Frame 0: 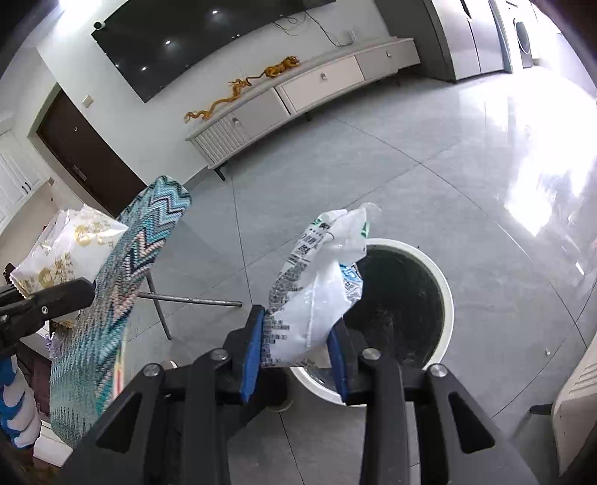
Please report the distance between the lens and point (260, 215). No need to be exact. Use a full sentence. The depth of point (260, 215) is 100cm.
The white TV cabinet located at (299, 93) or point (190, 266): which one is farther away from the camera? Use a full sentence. Comparing the white TV cabinet located at (299, 93) with point (190, 266), the object at greater depth is the white TV cabinet located at (299, 93).
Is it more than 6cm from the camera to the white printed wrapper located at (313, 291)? Yes
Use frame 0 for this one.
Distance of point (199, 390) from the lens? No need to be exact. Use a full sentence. Point (199, 390) has a depth from the camera of 6cm.
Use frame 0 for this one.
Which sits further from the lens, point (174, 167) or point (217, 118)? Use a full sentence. Between point (217, 118) and point (174, 167), the one lying at greater depth is point (174, 167).
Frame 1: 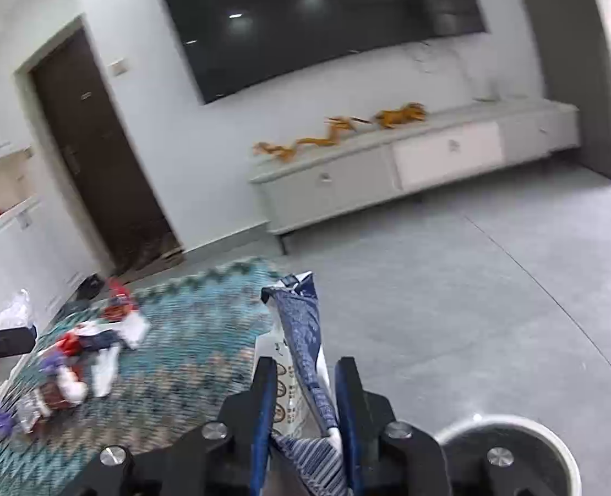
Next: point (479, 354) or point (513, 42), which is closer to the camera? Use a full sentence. Point (479, 354) and point (513, 42) differ in depth, and the closer of them is point (479, 354).
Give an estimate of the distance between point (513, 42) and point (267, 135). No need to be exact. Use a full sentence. The direct distance between point (513, 42) and point (267, 135) works out to 155cm.
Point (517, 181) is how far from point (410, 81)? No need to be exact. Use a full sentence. The estimated distance from point (517, 181) to point (410, 81) is 77cm.
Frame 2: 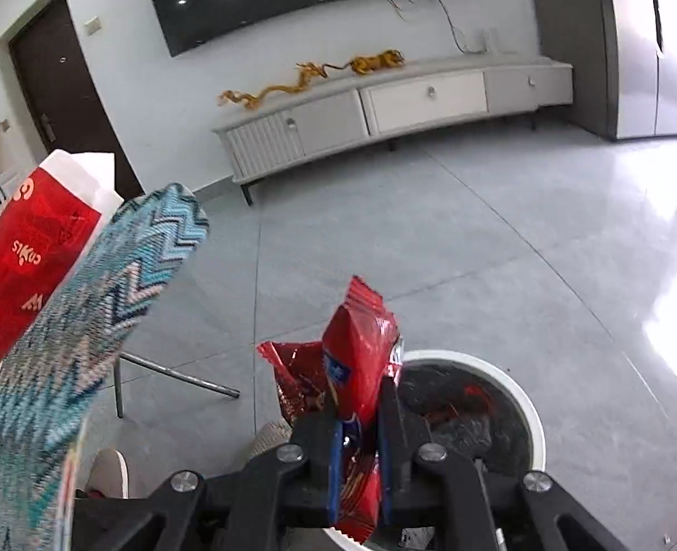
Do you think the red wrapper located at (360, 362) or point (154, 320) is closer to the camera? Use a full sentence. Of the two, the red wrapper located at (360, 362) and point (154, 320), the one nearest the camera is the red wrapper located at (360, 362).
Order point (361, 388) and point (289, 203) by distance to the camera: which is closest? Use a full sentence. Comparing point (361, 388) with point (289, 203), the nearer to the camera is point (361, 388).
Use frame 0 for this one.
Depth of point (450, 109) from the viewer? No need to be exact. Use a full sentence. The photo places point (450, 109) at a depth of 86cm.
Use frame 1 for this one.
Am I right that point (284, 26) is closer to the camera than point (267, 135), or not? Yes
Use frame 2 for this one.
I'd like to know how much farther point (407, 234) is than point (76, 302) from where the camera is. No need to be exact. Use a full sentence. The difference in camera distance, point (407, 234) minus point (76, 302), is 73cm.
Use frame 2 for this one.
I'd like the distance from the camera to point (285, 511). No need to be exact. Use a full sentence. Along the camera's viewing axis, point (285, 511) is 6cm out.
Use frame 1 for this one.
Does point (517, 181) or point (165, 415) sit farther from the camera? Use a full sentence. Looking at point (517, 181) and point (165, 415), the one further back is point (517, 181).
